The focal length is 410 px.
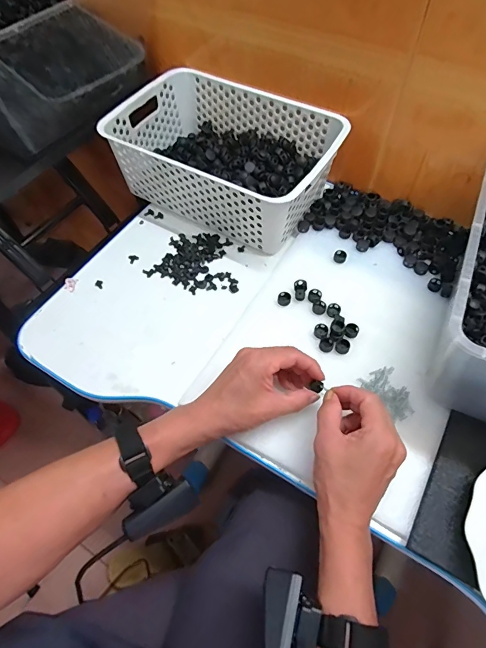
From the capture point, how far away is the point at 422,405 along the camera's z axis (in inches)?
17.83

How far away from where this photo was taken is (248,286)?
555mm

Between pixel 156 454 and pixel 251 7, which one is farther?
pixel 251 7

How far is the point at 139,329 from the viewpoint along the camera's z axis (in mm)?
533

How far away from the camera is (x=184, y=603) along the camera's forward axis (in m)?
0.420

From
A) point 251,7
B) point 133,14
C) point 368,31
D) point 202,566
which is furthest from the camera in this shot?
point 133,14

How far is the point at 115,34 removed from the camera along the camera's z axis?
65.8cm

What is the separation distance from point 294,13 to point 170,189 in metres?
0.285

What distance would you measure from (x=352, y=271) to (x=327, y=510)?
316 mm

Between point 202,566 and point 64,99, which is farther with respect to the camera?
point 64,99

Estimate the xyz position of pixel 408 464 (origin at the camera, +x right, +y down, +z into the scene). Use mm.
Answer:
(173, 147, 424)

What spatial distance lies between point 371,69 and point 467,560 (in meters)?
0.570

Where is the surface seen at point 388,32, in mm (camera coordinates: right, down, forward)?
(174, -348, 486)

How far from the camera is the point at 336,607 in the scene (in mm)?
320

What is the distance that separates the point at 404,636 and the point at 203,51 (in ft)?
4.095

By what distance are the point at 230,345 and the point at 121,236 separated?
9.99 inches

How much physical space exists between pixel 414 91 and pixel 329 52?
0.137 metres

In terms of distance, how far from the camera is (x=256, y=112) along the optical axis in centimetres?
63.9

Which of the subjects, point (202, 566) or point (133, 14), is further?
point (133, 14)

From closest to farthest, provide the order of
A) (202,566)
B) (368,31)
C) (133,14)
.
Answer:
(202,566)
(368,31)
(133,14)

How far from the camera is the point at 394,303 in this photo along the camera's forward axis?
530mm

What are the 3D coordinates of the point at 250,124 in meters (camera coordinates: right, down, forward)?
(0.012, -0.322, 0.656)

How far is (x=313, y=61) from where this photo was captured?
0.595 metres
